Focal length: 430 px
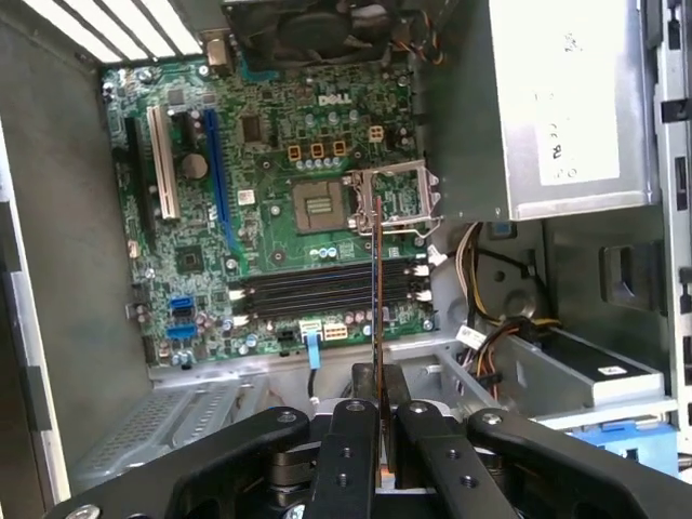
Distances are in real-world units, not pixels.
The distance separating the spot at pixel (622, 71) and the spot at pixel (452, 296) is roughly 21.1 cm.
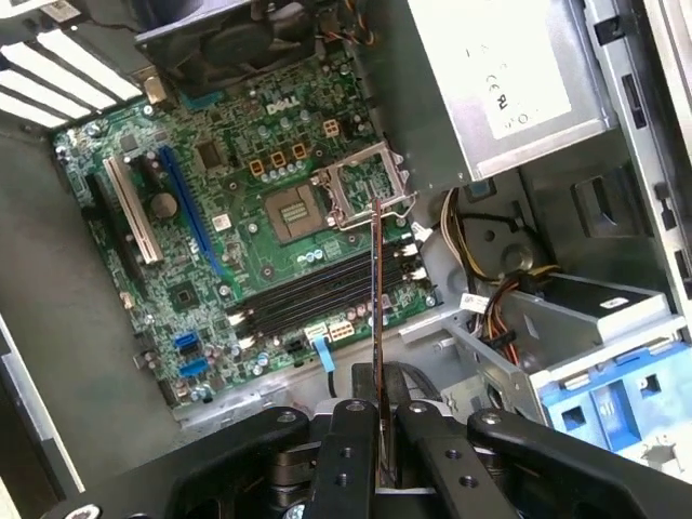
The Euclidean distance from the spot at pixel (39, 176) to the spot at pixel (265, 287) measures 18.5 cm.
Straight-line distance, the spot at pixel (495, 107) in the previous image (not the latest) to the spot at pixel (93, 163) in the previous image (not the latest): 28.3 cm.
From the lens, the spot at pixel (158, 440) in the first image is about 26.5 cm away.
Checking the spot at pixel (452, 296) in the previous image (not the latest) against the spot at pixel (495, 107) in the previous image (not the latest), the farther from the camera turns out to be the spot at pixel (452, 296) in the previous image (not the latest).
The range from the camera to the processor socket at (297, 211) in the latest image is 35.1 cm.
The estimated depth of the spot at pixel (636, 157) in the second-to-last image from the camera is 22.0 cm.
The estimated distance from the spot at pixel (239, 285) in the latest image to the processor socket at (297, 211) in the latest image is 7.8 cm.
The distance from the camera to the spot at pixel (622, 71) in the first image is 21.6 cm.
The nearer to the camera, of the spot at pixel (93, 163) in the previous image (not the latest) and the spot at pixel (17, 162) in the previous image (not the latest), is the spot at pixel (17, 162) in the previous image (not the latest).
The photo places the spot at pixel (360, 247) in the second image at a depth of 35.8 cm.
